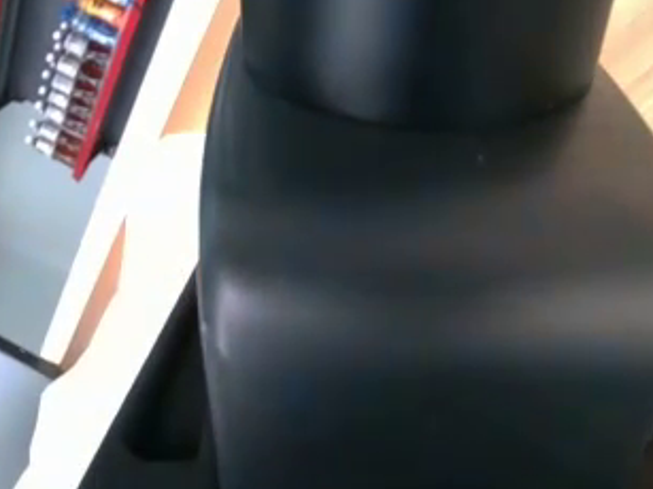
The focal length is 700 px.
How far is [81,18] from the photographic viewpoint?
204.7 cm

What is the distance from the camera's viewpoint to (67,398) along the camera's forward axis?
1.466 ft

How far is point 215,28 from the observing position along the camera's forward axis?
43.5 centimetres

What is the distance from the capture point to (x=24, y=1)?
2098 mm

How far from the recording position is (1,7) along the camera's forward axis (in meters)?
2.056

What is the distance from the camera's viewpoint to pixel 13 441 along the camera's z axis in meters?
0.709

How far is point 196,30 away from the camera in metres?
0.423

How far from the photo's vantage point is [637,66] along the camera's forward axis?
0.296 meters
